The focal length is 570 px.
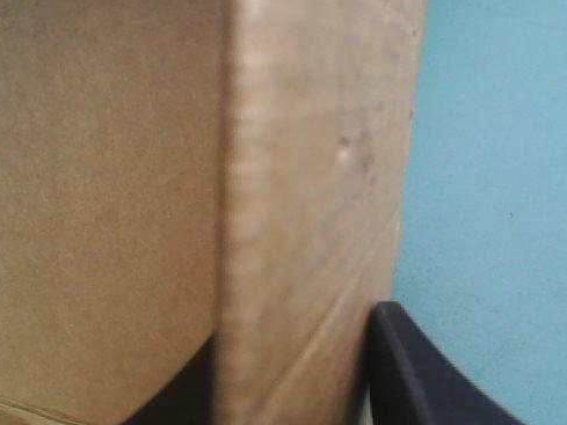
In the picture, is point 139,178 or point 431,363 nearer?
point 431,363

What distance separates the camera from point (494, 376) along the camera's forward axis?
0.37m

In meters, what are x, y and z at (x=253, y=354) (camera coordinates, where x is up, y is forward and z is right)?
(-0.017, 0.068, -0.003)

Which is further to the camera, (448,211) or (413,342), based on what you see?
(448,211)

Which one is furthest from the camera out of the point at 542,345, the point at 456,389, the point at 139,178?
the point at 542,345

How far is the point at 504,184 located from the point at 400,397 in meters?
0.35

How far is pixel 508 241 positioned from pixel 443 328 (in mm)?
77

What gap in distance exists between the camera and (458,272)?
39.7cm

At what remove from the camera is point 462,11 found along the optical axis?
0.46 m

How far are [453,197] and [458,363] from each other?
0.380ft

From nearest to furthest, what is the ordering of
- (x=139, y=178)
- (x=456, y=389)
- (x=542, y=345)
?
1. (x=456, y=389)
2. (x=139, y=178)
3. (x=542, y=345)

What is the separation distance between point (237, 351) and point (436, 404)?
0.03 meters

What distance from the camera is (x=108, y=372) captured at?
0.19 metres

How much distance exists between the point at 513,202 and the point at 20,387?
0.33m

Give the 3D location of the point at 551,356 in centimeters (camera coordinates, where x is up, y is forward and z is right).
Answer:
(-9.4, 37.2, 17.4)

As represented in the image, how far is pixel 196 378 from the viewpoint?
90 mm

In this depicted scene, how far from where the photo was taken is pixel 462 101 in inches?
17.07

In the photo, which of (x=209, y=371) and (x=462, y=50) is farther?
(x=462, y=50)

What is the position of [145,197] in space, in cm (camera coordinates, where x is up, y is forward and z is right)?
(0.5, 17.6, -4.2)

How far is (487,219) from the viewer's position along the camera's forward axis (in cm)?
40.4

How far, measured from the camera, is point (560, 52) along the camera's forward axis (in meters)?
0.43

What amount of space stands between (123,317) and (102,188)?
42 mm

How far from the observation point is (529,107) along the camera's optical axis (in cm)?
42.5
